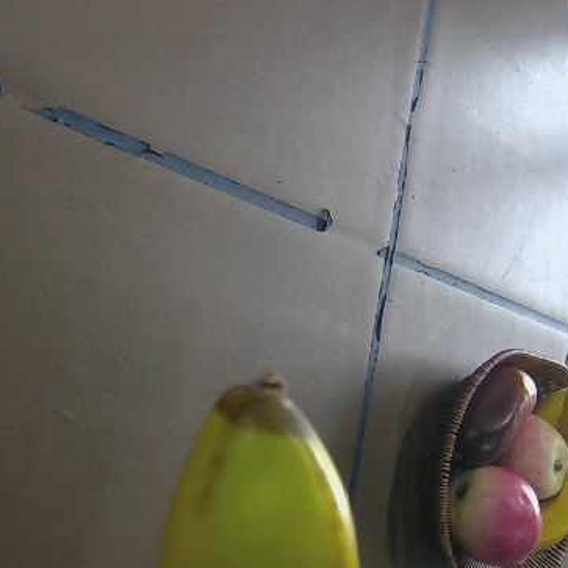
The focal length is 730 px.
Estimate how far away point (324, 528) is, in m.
0.119
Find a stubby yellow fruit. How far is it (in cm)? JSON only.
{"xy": [260, 537], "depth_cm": 11.6}
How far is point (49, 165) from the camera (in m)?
0.400
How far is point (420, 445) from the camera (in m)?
0.659
